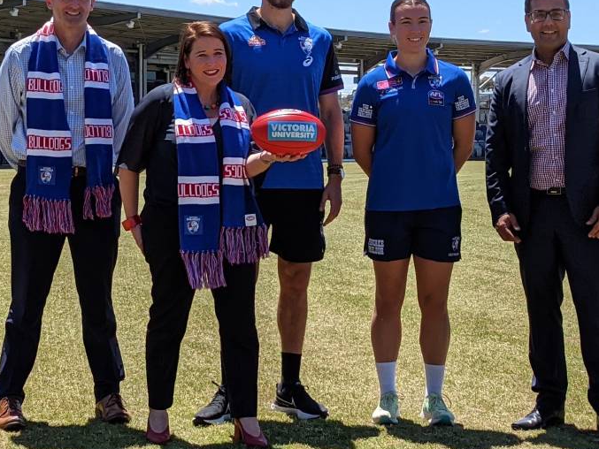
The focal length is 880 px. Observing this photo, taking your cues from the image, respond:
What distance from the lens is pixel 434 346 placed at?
4.33 m

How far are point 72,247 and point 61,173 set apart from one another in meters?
0.39

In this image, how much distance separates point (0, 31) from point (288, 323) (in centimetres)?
3787

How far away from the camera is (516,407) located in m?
4.48

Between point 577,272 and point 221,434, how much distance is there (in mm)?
1822

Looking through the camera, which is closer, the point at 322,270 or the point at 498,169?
the point at 498,169

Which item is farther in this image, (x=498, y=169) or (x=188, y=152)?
(x=498, y=169)

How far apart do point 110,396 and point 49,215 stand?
0.92 meters

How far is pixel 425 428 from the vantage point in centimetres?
414

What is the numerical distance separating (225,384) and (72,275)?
169 inches

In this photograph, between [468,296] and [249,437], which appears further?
[468,296]

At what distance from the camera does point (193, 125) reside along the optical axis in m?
3.71

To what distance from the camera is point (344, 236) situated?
37.0 feet

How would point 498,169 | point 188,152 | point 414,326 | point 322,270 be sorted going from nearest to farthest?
point 188,152 → point 498,169 → point 414,326 → point 322,270

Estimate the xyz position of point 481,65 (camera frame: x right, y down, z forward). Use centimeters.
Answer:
(1079, -940, 5182)

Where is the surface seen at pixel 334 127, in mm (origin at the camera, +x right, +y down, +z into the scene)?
(182, -496, 4503)

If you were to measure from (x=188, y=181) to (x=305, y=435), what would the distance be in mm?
1289

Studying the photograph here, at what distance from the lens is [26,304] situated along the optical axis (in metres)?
4.23

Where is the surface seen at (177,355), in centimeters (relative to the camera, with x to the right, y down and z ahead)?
(-54, 58, 395)

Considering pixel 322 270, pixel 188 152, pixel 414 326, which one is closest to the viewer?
pixel 188 152

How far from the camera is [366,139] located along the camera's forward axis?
4369mm

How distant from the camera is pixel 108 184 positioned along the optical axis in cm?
417

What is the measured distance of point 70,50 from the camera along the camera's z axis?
4209 millimetres
